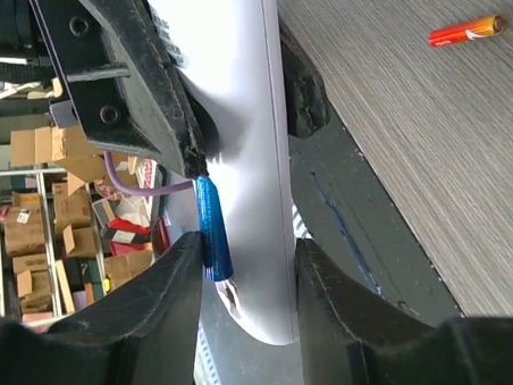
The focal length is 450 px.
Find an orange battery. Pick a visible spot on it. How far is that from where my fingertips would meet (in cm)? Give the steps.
Where the fingertips would meet: pixel (249, 242), depth ≈ 14.9 cm
Orange battery: pixel (481, 28), depth ≈ 23.9 cm
Ahead = object depth - fingertip depth = 23.9 - 14.9 = 9.0 cm
Right of the fingertips ≈ 12.4 cm
Down from the fingertips ≈ -10.4 cm
Total distance = √(ahead² + right² + down²) = √(9.0² + 12.4² + (-10.4)²) = 18.5 cm
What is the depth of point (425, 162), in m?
0.293
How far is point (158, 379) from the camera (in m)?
0.079
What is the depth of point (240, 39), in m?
0.090
